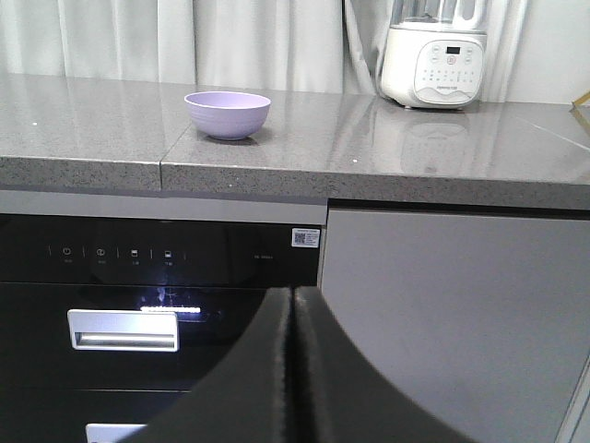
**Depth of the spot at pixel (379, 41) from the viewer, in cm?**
Roughly 117.1 cm from the viewpoint.

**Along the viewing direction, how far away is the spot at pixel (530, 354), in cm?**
Approximately 75.6 cm.

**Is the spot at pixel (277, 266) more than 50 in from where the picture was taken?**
no

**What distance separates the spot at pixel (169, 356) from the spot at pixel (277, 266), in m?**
0.240 m or so.

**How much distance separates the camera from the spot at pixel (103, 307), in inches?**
Approximately 27.4 in.

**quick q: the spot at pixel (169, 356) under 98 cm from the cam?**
yes

